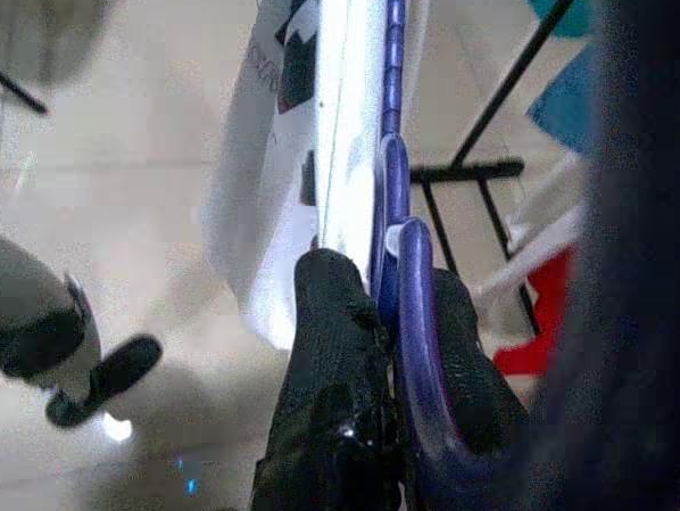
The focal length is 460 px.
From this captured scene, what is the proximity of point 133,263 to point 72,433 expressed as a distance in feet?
0.941

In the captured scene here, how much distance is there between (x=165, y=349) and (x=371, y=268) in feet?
2.487

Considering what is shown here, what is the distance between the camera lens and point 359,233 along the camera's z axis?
109 mm

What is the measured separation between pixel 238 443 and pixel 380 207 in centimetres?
68.8

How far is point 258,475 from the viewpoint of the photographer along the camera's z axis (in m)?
0.062

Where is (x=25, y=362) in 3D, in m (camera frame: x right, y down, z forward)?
(-0.278, 0.094, 0.405)

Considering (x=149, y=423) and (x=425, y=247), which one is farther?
(x=149, y=423)

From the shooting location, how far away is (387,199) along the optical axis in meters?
0.101

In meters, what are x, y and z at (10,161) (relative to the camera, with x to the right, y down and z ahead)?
(-0.633, -0.181, 0.883)

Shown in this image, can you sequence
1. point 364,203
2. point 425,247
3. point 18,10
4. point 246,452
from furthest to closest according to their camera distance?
1. point 18,10
2. point 246,452
3. point 364,203
4. point 425,247

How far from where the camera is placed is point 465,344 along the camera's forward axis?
69 millimetres

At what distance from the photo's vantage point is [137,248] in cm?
83.3

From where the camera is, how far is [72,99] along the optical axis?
3.093ft

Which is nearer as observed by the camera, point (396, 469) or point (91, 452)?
point (396, 469)

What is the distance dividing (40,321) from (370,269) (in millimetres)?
400

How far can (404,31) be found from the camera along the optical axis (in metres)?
0.126

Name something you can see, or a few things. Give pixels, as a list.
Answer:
- purple hanger (406, 328)

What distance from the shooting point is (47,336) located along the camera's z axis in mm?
408
